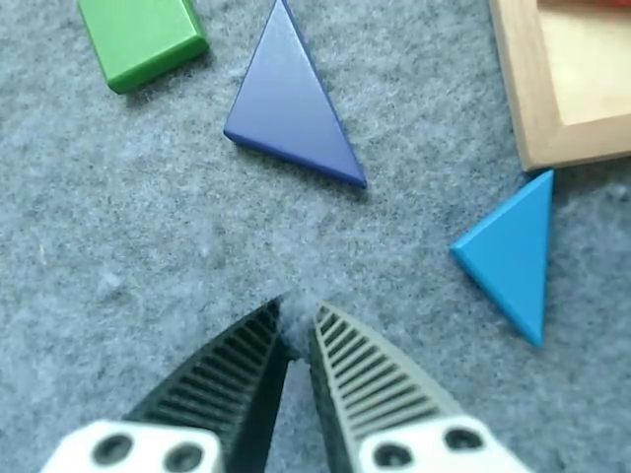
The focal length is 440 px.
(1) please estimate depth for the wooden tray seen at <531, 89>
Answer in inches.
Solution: 4.8 in
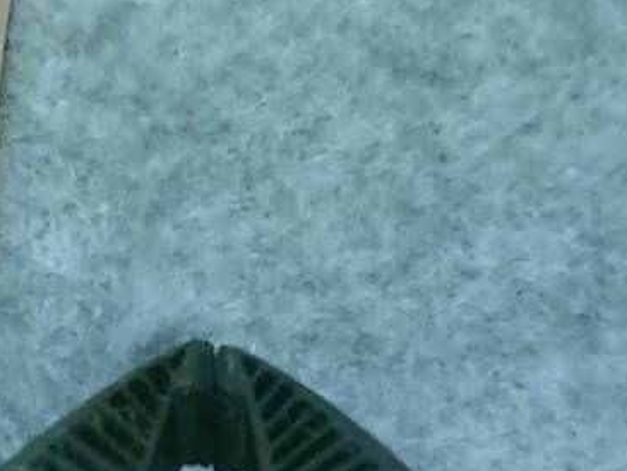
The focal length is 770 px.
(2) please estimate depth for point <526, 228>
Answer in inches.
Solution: 5.8 in
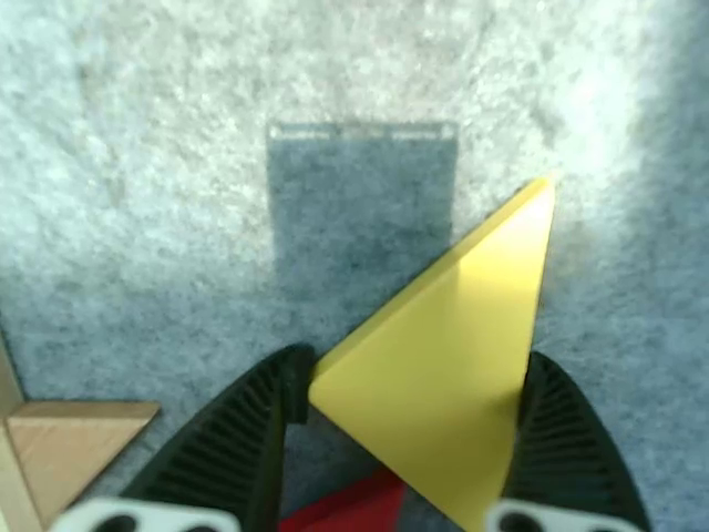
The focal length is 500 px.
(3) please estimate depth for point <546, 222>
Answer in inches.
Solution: 3.7 in
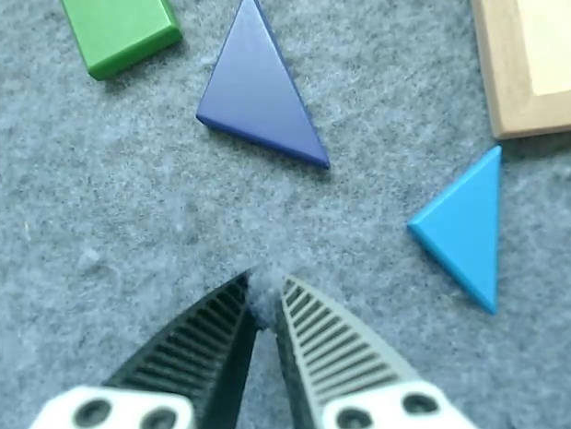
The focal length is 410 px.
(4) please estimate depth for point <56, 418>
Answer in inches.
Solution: 2.8 in
